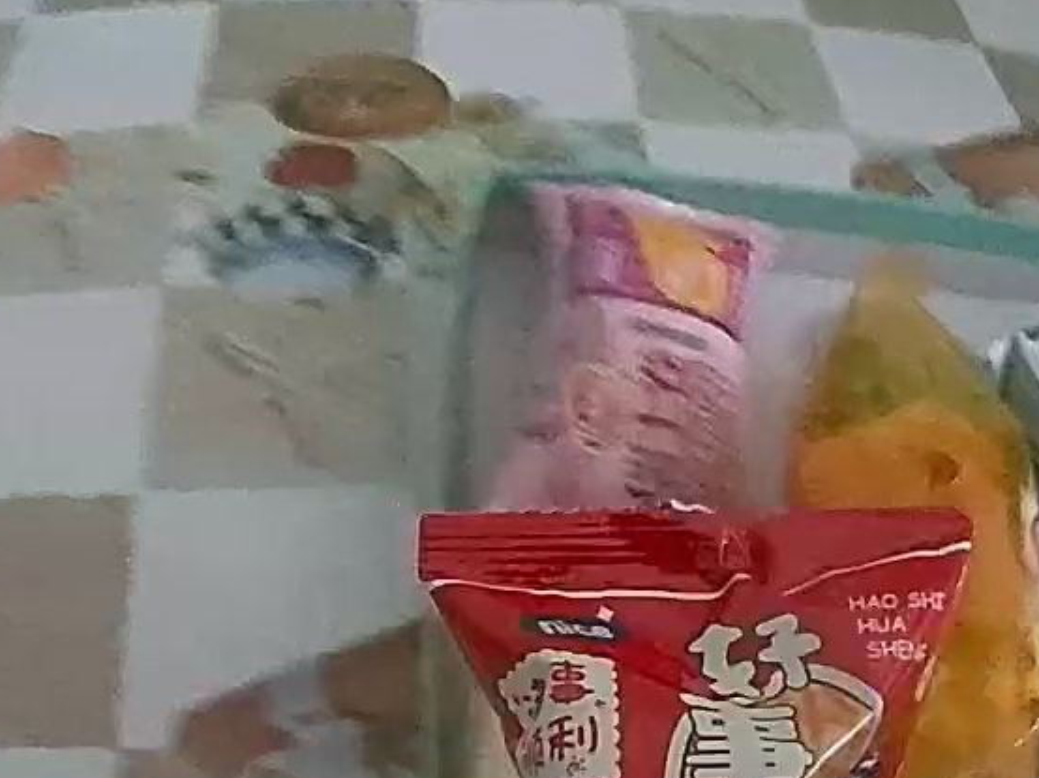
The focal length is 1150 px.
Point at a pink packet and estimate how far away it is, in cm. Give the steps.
Location: (634, 415)
Edges: (537, 346), (744, 367)
Size in pixels = √((744 - 537)² + (367 - 346)²) = 208 px
Physical size ≈ 4.5 cm
Depth = focal length × physical size / size in pixels = 1150 × 4.5 / 208 = 24.9 cm
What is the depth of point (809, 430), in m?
0.206
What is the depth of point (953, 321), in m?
0.309
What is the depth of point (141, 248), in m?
0.278
